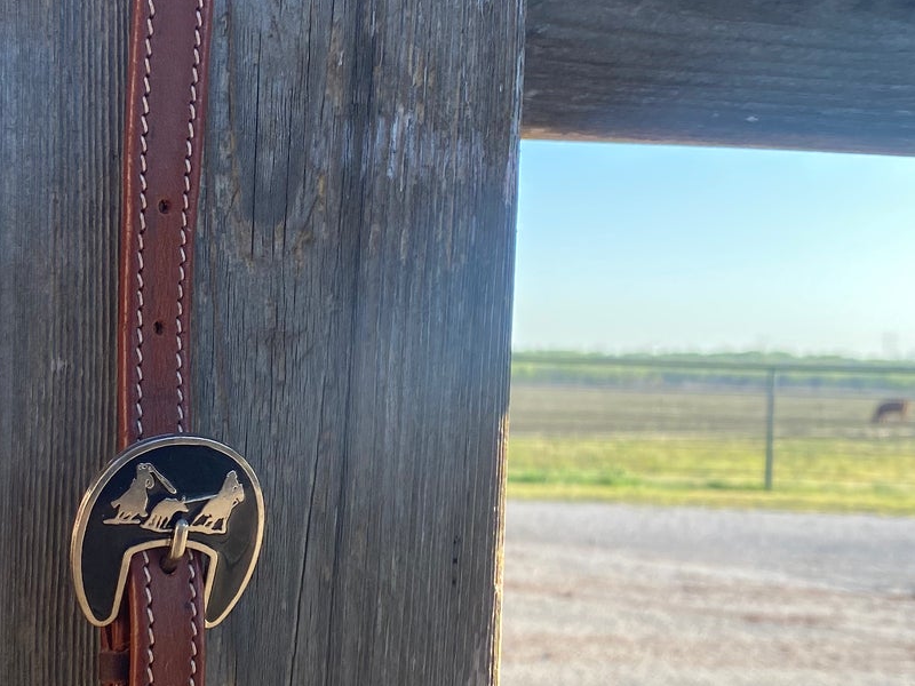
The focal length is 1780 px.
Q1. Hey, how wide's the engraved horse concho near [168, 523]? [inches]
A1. 1.7 inches

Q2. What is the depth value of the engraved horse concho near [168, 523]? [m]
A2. 0.394 meters

